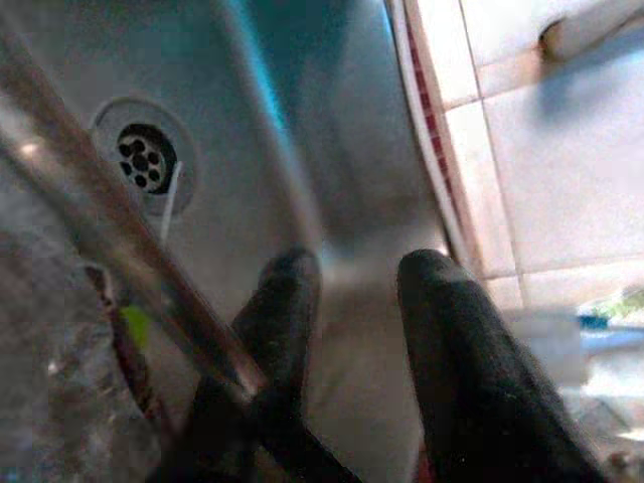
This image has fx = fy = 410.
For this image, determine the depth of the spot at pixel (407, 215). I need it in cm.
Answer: About 37.7 cm.
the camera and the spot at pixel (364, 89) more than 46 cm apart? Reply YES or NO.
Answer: NO.
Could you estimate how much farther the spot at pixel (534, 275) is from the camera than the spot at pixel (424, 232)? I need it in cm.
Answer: About 7.5 cm.
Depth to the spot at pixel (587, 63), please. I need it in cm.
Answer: About 36.1 cm.
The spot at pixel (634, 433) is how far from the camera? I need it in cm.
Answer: About 39.3 cm.
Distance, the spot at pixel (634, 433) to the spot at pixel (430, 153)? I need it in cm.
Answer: About 34.0 cm.
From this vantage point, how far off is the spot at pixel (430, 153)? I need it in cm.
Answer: About 35.8 cm.
